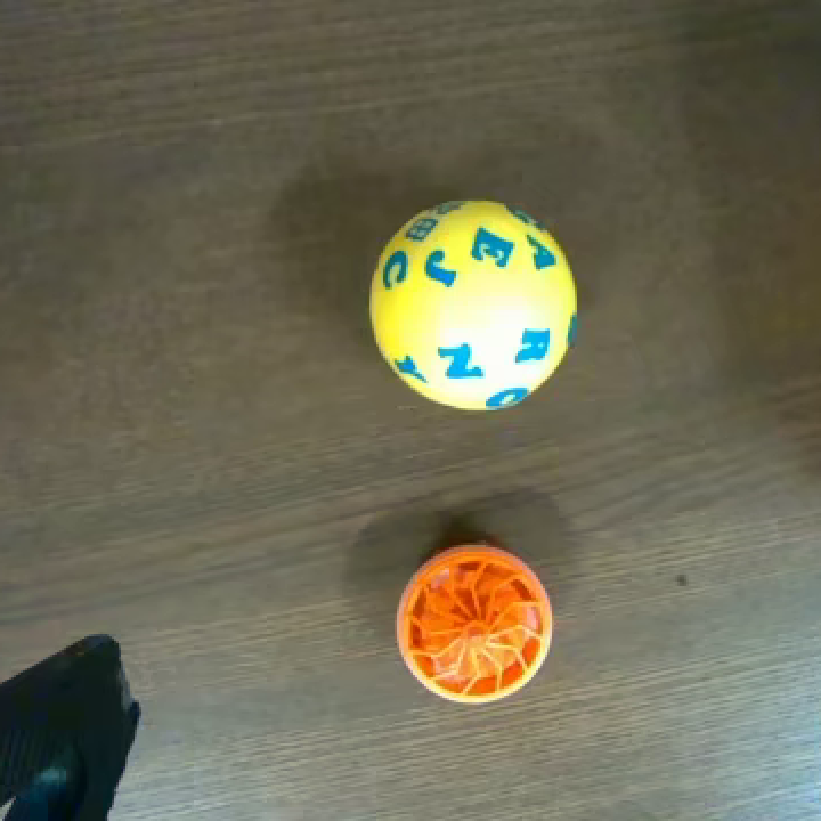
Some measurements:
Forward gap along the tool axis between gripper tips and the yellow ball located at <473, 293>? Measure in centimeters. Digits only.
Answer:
13.3
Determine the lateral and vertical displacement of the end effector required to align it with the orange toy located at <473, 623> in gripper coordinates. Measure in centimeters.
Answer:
left 0.4 / down 9.5
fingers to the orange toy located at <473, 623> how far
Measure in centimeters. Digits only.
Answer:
14.9
